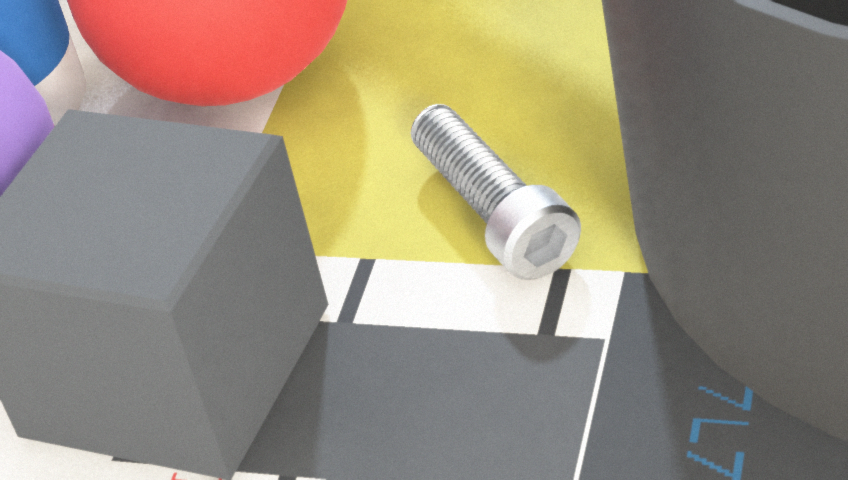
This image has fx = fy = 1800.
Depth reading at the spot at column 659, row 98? 31.9 centimeters.
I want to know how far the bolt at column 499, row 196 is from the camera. 37.8 centimeters.
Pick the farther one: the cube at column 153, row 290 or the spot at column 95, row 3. The spot at column 95, row 3.
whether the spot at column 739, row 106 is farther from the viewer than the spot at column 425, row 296 No.
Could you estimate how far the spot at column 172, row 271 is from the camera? 32.4 centimeters.
